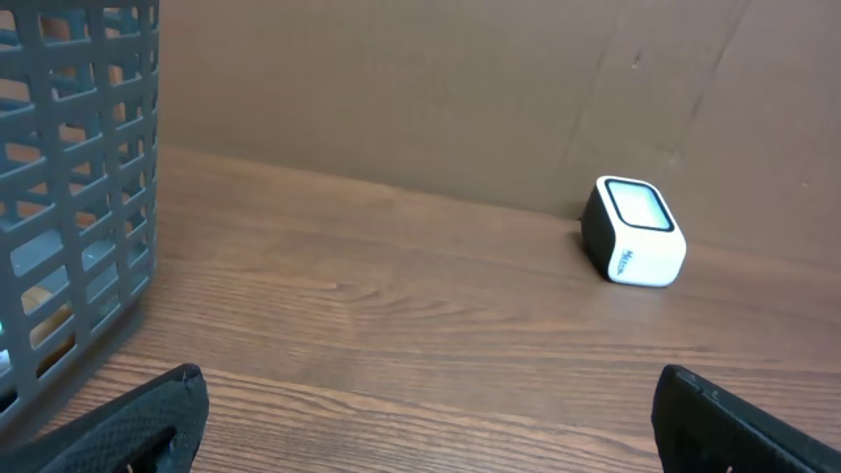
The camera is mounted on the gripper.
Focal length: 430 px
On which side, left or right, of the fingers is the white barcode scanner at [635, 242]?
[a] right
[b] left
[a]
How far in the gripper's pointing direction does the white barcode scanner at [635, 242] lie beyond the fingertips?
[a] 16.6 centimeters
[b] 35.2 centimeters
[b]
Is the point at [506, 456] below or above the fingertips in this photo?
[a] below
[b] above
[a]
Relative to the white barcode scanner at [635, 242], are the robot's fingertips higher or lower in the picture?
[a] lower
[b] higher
[a]
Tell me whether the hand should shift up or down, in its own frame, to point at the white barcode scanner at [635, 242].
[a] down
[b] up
[a]
